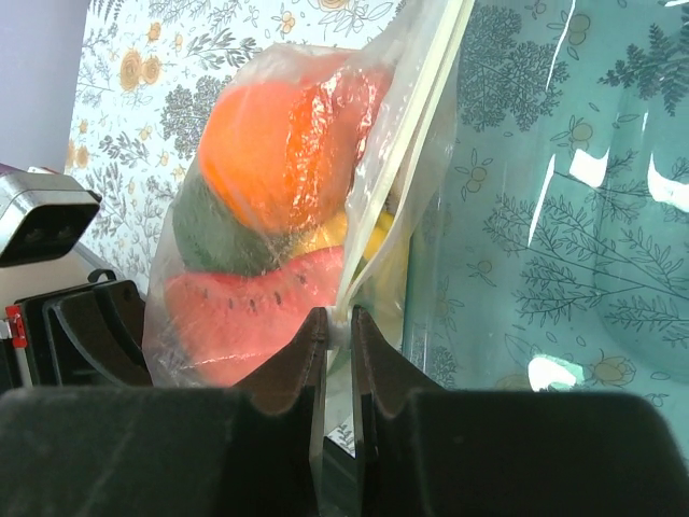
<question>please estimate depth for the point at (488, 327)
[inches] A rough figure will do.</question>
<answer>11 inches</answer>
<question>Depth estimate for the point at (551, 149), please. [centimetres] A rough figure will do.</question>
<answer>24 centimetres</answer>
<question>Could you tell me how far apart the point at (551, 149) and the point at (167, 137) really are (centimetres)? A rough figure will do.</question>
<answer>37 centimetres</answer>
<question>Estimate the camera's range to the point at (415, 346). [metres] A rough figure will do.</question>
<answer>0.30 metres</answer>
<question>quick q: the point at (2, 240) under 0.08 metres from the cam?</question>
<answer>No</answer>
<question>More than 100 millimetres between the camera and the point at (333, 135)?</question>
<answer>Yes</answer>
